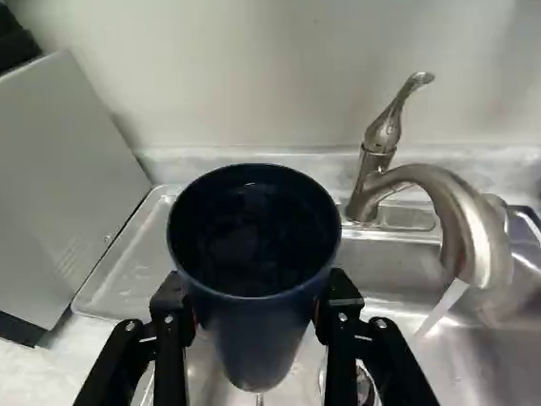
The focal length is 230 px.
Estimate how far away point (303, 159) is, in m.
0.475
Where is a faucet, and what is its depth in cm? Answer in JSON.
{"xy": [458, 218], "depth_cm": 19.0}
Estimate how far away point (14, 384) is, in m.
0.333
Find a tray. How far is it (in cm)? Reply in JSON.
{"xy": [130, 265], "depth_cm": 44.8}
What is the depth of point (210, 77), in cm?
41.3
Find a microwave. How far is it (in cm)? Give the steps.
Position in the image: (44, 191)
Edges: (46, 55), (46, 342)
Size in pixels = 342 - 55 = 287 px
Real size ≈ 45.1 cm
Depth = focal length * real size / size in pixels = 230 * 45.1 / 287 = 36.1 cm
